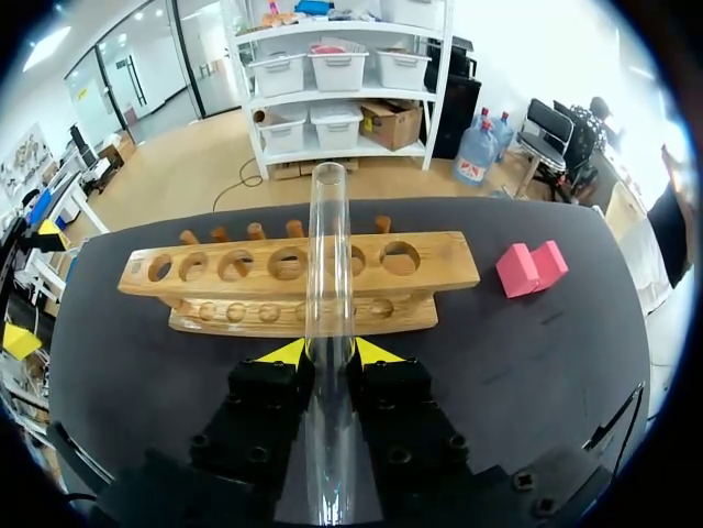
- Is the spot at pixel (297,138) nearer the camera than the small pink stepped block @ (533,267), or is it the reverse?
= small pink stepped block @ (533,267)
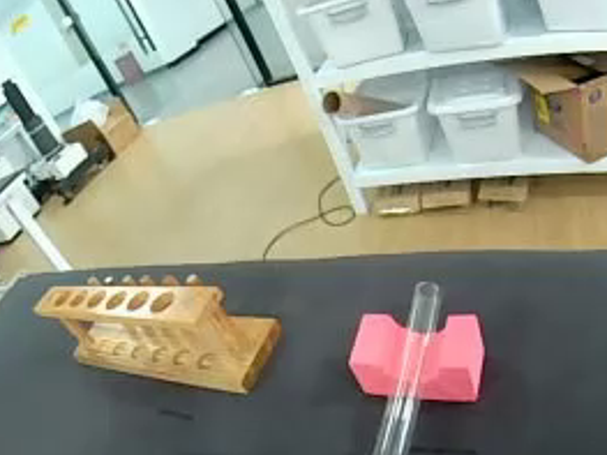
- Is the spot at pixel (421,366) nearer the camera than the spot at pixel (153,167), or is it the reverse?
= spot at pixel (421,366)
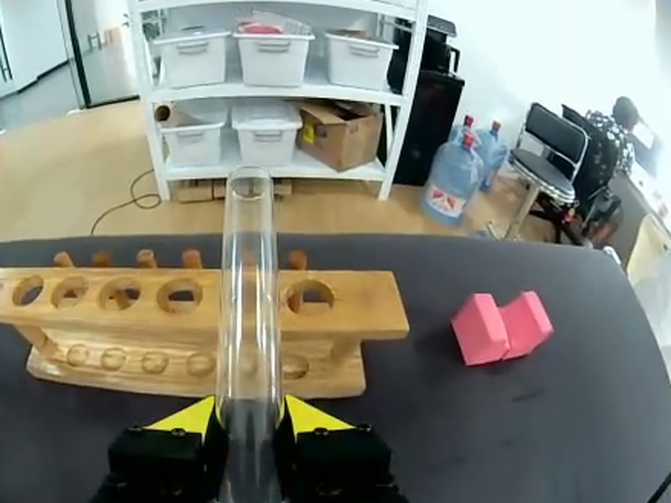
- Is the spot at pixel (456,144) nearer the camera than the small pink block @ (499,331), or is it the reverse?
= small pink block @ (499,331)
